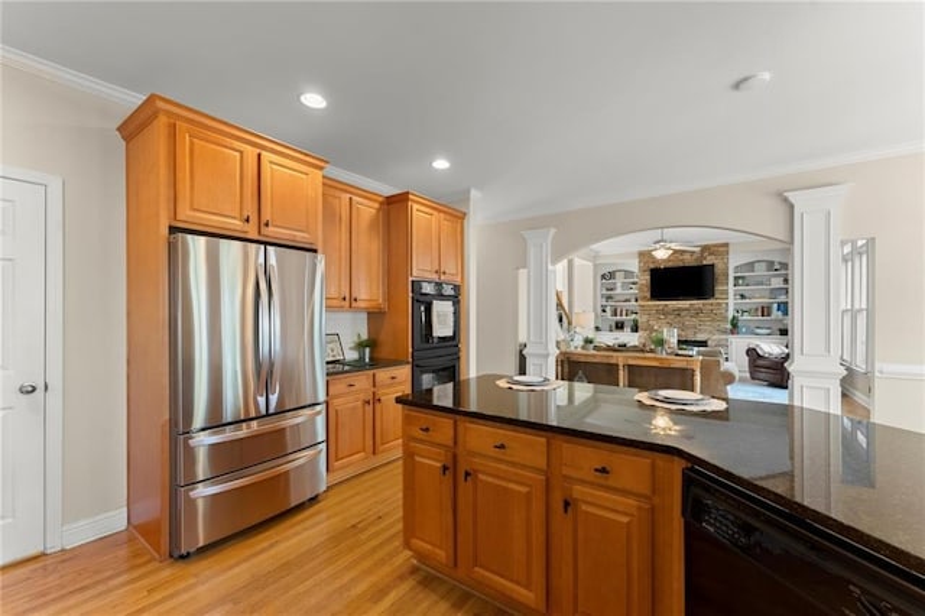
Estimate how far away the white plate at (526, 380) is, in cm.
244.0
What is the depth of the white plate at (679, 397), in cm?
198.5
